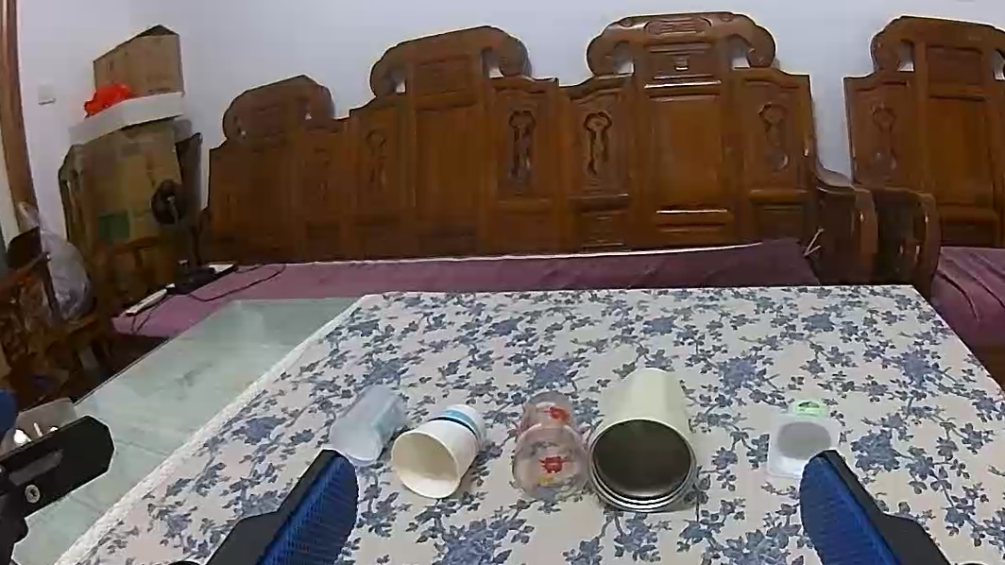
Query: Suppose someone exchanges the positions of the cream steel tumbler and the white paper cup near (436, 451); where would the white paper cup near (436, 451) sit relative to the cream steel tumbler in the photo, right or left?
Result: right
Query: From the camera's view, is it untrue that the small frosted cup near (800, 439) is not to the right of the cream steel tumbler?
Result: yes
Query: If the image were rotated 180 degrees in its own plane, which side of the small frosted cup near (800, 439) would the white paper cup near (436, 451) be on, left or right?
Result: right
